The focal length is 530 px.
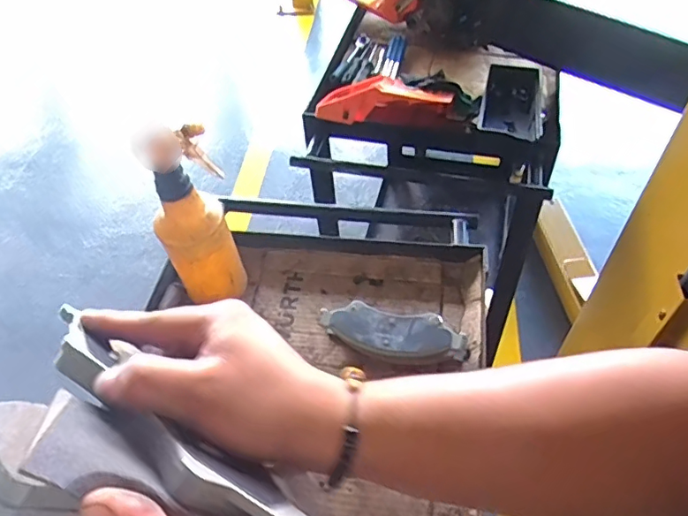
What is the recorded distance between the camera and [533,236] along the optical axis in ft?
4.919

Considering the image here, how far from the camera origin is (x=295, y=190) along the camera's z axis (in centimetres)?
199.6

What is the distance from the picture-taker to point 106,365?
273 mm

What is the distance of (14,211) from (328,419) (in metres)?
2.138

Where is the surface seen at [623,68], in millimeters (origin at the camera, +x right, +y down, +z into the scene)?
(494, -335, 946)

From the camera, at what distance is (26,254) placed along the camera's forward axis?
1.863m

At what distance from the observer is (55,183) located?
82.23 inches

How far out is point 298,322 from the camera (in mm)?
735

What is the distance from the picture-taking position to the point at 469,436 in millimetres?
269

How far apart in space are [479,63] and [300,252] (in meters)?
0.579

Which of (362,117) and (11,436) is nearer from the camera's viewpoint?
(11,436)

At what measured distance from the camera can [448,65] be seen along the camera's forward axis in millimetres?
1101

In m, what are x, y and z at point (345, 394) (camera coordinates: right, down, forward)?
(0.001, 0.070, 0.272)

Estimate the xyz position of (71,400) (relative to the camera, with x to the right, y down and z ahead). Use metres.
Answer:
(-0.128, 0.067, 0.251)

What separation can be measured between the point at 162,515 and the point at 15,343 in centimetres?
173.8

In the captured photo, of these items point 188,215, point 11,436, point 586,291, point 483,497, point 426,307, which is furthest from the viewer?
point 586,291

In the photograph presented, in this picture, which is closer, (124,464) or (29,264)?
(124,464)

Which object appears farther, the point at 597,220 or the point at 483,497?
the point at 597,220

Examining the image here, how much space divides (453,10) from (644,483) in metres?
0.993

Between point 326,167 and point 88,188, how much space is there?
146.5 cm

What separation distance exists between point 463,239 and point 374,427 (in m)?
0.558

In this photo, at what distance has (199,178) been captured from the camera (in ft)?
6.682

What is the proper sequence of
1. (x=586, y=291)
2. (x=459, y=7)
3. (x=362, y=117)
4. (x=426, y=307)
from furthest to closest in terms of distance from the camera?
1. (x=586, y=291)
2. (x=459, y=7)
3. (x=362, y=117)
4. (x=426, y=307)
